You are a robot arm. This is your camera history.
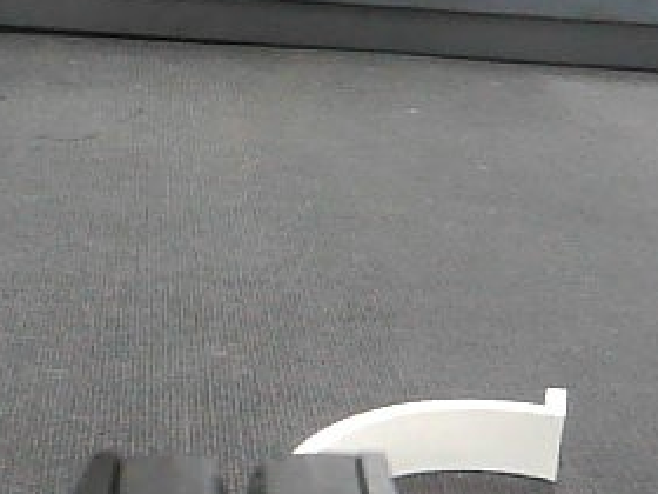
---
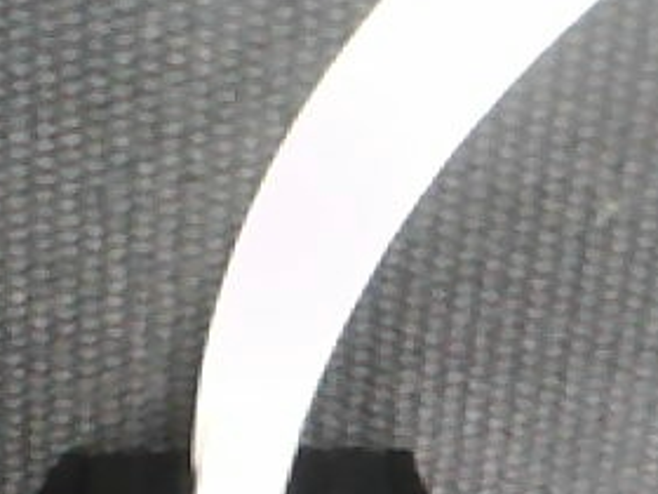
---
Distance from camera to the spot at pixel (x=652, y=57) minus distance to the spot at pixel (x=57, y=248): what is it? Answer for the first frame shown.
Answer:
I'd say 44.6cm.
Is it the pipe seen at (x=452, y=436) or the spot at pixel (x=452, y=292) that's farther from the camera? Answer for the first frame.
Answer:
My answer is the spot at pixel (x=452, y=292).
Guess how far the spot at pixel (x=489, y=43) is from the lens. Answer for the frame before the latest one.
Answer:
The camera is 97.9cm from the spot at pixel (x=489, y=43).
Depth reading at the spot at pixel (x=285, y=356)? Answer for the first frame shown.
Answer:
I'd say 48.1cm.
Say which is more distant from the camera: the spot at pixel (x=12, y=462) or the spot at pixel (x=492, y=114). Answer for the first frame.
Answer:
the spot at pixel (x=492, y=114)
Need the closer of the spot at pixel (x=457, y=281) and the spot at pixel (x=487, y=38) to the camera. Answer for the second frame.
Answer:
It's the spot at pixel (x=487, y=38).
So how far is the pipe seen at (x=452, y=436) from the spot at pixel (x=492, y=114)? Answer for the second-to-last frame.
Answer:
It comes to 46.1cm.
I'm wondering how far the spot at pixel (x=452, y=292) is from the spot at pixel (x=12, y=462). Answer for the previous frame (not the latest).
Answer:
The distance is about 24.0cm.
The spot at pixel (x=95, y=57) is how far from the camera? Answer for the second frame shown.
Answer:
10.6cm from the camera.
